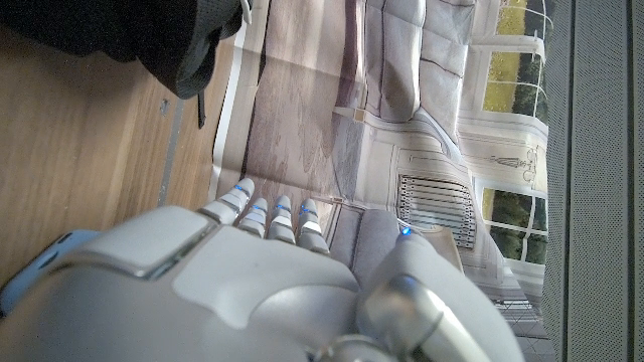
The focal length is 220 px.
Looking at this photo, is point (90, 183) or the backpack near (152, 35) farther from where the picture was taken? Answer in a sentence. Between point (90, 183) and the backpack near (152, 35), the object deeper in the scene is point (90, 183).
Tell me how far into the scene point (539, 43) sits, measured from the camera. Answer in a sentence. In camera coordinates, point (539, 43) has a depth of 59.6 centimetres.
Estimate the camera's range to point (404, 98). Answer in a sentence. Point (404, 98) is at a depth of 53.3 centimetres.
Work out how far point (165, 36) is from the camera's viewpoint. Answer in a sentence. In this image, the depth of point (165, 36) is roughly 10.6 centimetres.
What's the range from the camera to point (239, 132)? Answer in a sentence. Point (239, 132) appears at a camera distance of 44.1 centimetres.
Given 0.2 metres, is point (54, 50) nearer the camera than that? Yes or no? Yes.
